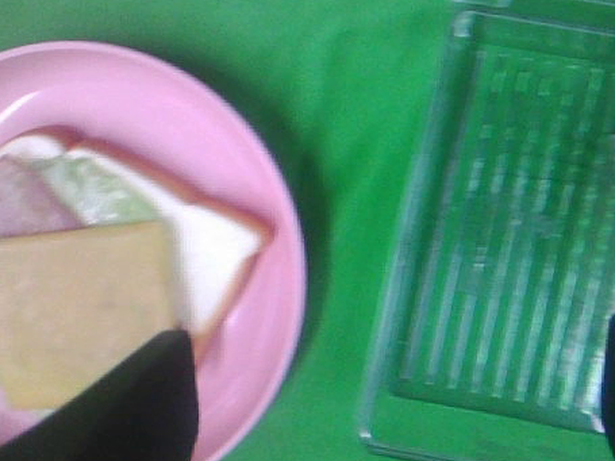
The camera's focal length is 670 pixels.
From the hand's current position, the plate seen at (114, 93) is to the left.
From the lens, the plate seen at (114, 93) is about 0.322 m away.
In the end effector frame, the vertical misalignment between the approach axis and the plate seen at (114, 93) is 0.002 m up.
